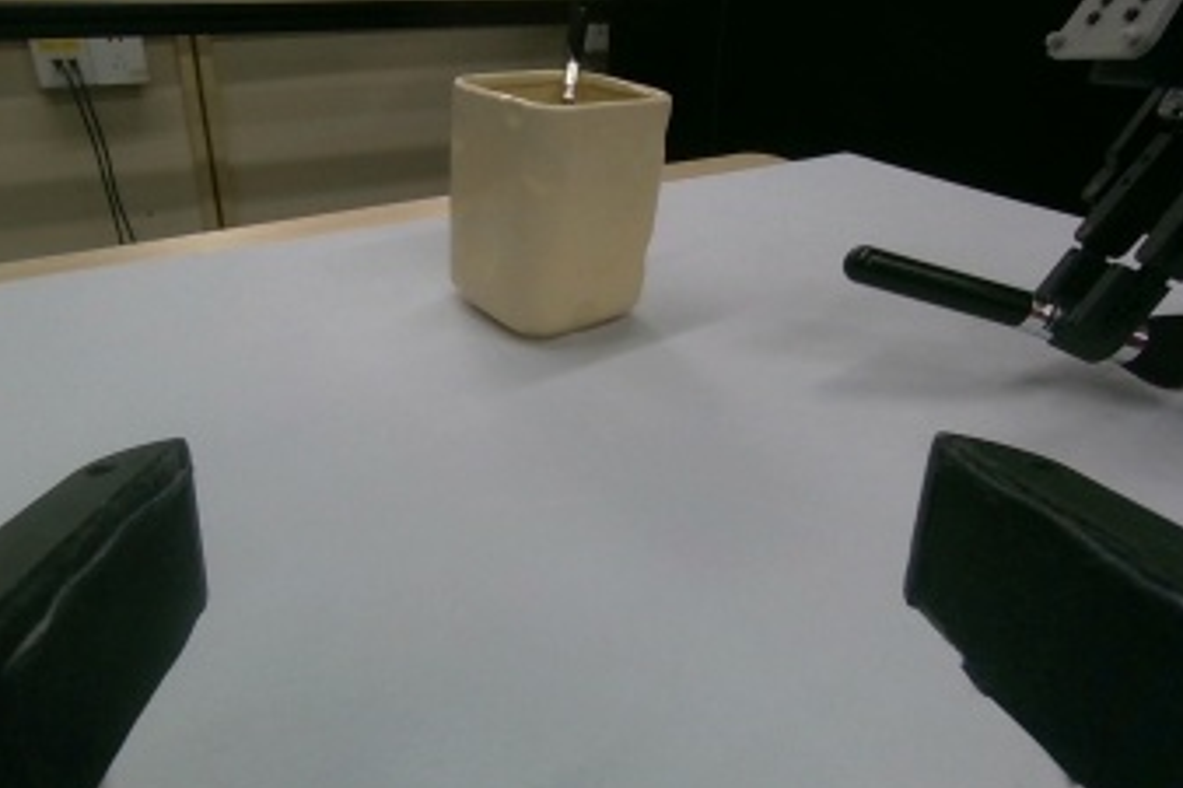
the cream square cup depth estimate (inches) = 12.7
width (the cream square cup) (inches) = 3.8
